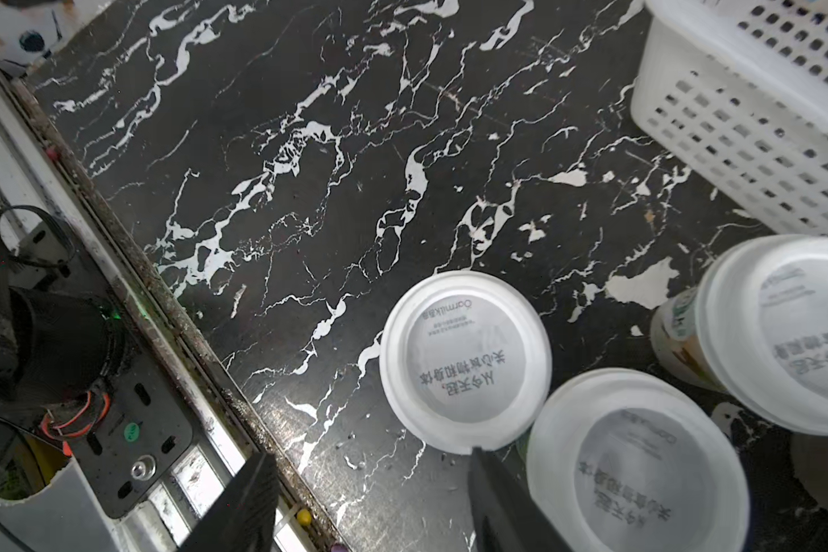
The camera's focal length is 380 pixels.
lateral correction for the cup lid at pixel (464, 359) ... right
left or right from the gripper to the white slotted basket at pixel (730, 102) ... right
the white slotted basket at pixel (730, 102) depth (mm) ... 174
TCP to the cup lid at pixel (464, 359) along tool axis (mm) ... 65
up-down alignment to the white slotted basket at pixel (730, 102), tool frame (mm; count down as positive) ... -67
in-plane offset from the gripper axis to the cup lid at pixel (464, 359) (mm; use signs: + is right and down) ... (38, 23)
